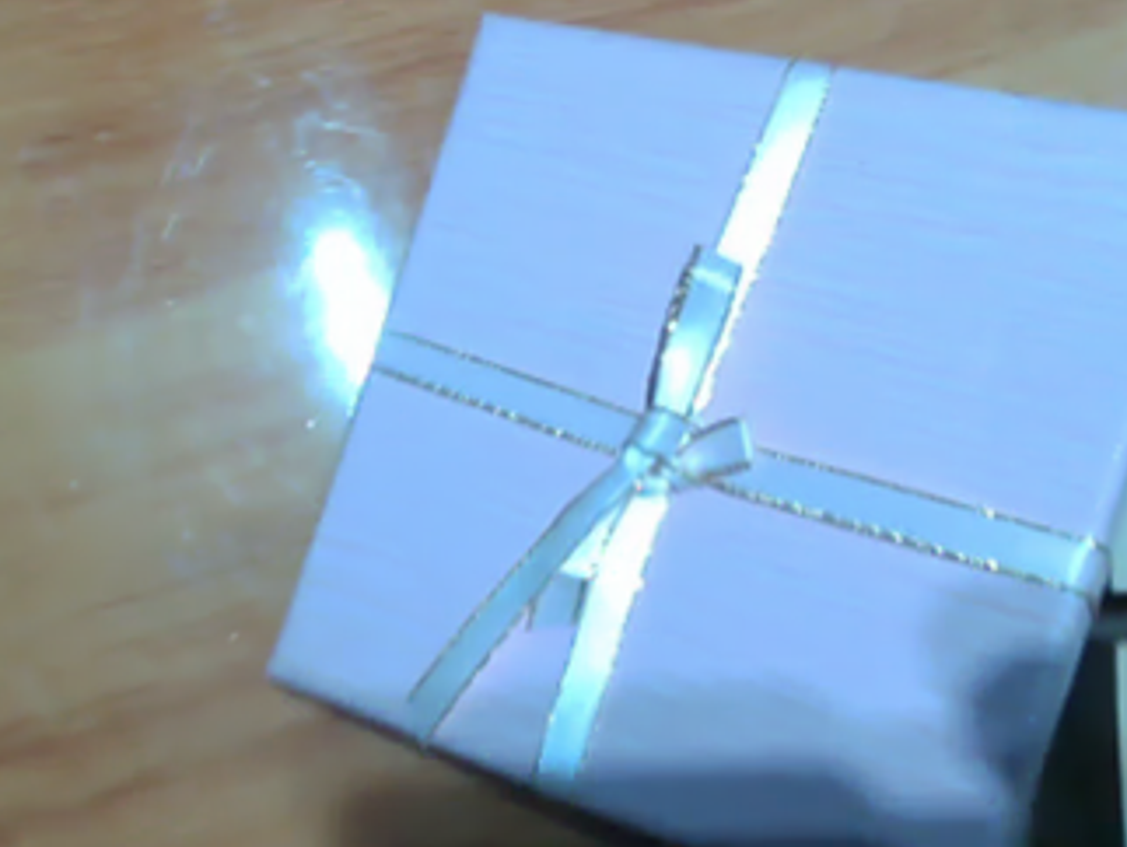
Q1. Give me the width of the gift box at 796,313, please. (in cm) Roughly is fine.
A1. Roughly 15 cm.

